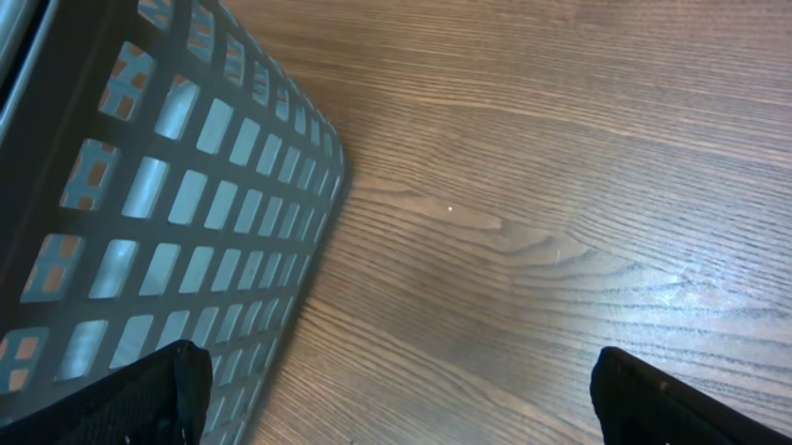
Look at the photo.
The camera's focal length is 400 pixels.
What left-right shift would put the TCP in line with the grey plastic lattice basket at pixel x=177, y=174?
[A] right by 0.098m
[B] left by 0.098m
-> [B] left by 0.098m
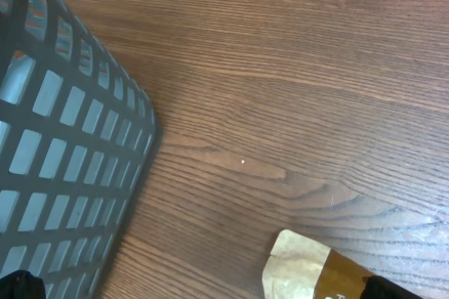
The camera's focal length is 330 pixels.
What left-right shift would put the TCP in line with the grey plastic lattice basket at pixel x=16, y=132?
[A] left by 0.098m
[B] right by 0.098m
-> [A] left by 0.098m
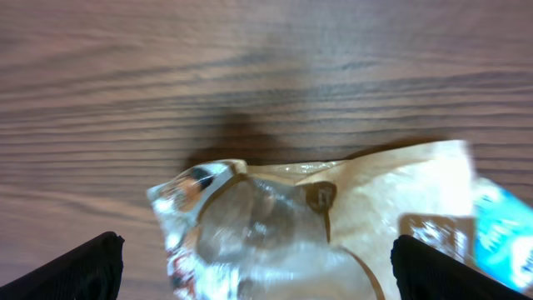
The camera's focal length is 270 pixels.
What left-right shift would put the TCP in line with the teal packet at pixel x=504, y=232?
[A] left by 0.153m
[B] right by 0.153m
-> [B] right by 0.153m
